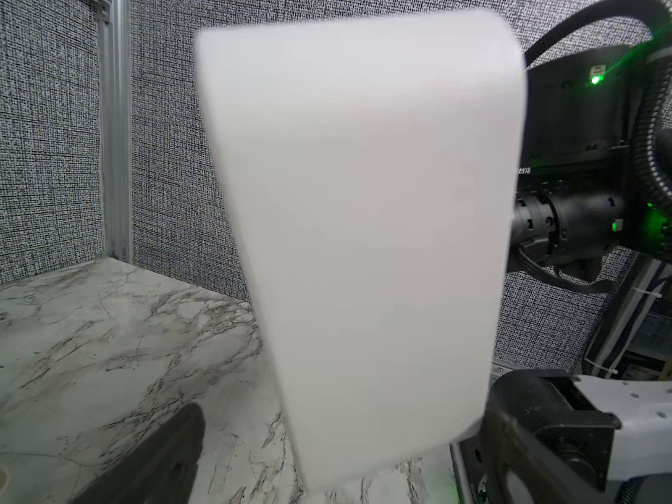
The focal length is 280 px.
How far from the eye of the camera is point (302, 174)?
0.049 metres

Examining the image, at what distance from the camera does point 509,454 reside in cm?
7.5

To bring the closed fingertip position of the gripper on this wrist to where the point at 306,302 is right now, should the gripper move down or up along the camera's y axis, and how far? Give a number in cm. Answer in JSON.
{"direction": "up", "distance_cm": 4.2}

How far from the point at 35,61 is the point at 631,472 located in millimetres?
868

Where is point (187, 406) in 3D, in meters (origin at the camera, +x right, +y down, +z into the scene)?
(-0.047, 0.046, 0.088)

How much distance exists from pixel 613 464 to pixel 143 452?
1.029 feet

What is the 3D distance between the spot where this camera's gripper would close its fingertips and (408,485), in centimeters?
27.1

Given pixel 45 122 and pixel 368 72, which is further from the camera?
pixel 45 122

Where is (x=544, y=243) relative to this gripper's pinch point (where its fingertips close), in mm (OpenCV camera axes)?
(129, -57, 81)

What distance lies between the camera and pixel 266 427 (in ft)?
1.022

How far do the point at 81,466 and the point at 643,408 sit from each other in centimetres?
45.9

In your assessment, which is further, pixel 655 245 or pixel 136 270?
pixel 136 270

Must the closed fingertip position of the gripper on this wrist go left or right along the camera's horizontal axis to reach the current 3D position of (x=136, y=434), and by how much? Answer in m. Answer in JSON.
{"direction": "left", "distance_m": 0.196}

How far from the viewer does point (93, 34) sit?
519 mm

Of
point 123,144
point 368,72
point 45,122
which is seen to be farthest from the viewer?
point 123,144

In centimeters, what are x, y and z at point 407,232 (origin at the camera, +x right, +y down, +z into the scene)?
(1.4, -0.4, 5.7)

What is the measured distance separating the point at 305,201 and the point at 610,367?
70.0cm

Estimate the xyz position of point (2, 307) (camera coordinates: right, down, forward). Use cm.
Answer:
(-45.9, 7.1, 38.4)

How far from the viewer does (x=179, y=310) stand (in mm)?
472

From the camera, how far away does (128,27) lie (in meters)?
0.541

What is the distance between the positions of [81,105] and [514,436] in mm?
755

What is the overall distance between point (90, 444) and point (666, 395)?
0.495 meters

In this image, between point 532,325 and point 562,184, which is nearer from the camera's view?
point 562,184

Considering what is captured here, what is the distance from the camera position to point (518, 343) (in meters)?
0.554

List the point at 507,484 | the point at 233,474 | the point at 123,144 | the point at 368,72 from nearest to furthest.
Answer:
1. the point at 368,72
2. the point at 507,484
3. the point at 233,474
4. the point at 123,144

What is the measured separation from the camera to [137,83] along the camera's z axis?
570 millimetres

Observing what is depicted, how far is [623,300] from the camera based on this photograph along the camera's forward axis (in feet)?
1.614
